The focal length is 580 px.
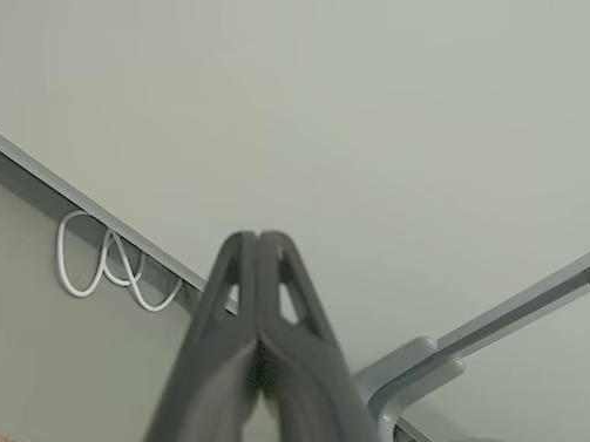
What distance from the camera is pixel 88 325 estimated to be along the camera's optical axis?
0.73 metres

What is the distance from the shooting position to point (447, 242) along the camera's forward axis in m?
0.80

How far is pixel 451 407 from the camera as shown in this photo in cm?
102.7

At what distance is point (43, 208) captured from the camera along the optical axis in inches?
30.99

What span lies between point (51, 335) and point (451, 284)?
546 millimetres

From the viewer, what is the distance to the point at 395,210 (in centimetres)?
76.2

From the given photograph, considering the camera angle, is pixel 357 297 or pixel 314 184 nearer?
pixel 314 184

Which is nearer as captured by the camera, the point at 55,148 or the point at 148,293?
the point at 55,148

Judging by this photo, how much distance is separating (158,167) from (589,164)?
539 millimetres

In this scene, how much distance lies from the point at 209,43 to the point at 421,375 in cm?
64.5

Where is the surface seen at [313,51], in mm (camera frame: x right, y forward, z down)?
(20, 633, -189)

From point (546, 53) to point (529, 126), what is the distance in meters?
0.09

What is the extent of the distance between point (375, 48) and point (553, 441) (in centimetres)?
84.6

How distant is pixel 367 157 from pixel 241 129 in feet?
0.53

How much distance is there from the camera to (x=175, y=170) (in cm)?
72.0

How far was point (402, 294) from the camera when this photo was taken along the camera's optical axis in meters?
0.85

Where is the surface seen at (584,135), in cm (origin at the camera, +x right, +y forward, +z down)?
(34.9, 70.0, -10.4)

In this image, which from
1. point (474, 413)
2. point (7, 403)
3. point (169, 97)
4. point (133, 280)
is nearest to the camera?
point (7, 403)

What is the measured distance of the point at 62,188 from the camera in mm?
730

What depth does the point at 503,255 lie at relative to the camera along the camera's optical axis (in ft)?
2.67

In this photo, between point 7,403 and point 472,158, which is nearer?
point 7,403

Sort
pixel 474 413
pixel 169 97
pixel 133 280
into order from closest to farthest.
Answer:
pixel 169 97, pixel 133 280, pixel 474 413

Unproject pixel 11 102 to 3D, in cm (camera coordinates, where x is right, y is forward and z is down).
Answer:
(-33.7, 66.0, -14.1)
